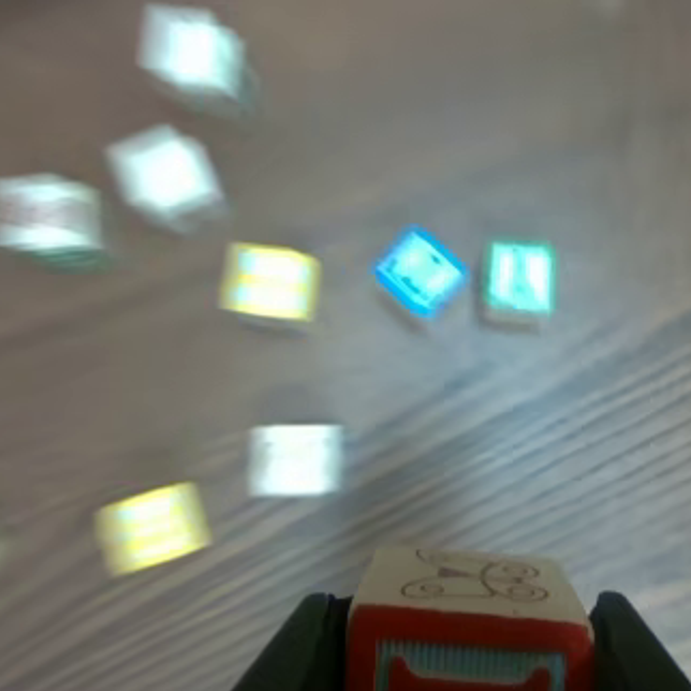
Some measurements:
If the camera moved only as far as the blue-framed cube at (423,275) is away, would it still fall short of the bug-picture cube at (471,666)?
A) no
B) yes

A)

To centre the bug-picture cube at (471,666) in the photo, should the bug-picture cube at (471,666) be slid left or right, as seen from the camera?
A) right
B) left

B)

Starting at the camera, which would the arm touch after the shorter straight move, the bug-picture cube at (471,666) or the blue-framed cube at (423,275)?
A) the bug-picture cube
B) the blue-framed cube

A)

